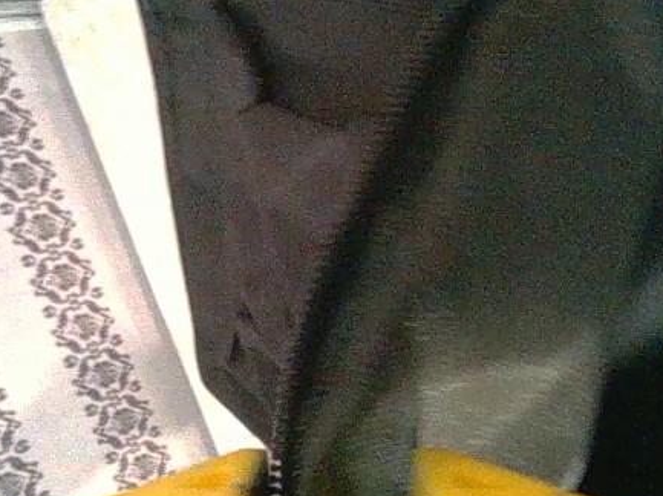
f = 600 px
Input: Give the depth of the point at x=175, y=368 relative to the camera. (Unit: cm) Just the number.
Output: 73.6
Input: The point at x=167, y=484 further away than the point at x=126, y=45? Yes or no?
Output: No
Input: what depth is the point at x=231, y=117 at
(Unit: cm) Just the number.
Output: 29.9
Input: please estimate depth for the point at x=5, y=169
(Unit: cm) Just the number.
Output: 64.9
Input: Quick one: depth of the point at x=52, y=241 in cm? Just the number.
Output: 67.2
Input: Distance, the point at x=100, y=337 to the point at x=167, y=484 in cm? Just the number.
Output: 66.5
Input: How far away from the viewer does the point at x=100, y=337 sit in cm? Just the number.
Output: 69.1
